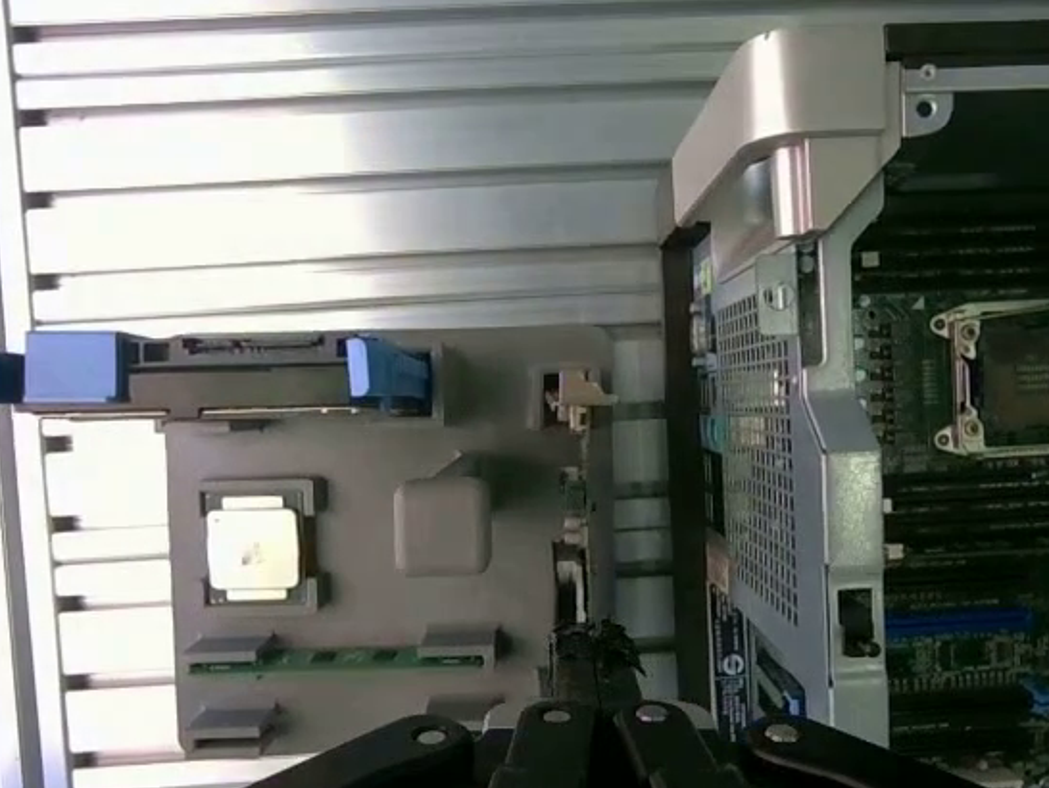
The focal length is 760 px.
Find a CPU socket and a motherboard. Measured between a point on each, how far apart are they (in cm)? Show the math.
CPU socket: pixel (1034, 362), depth ≈ 36.3 cm
Motherboard: pixel (1013, 323), depth ≈ 36.3 cm
Offset in the image plane ≈ 2.1 cm
Depth offset = 36.3 − 36.3 = 0.0 cm
Straight-line distance = √(offset in the image plane² + depth offset²) = √(2.1² + 0.0²) = 2.1 cm
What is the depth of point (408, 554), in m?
0.233
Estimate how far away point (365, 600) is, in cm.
37.3
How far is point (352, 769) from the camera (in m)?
0.093
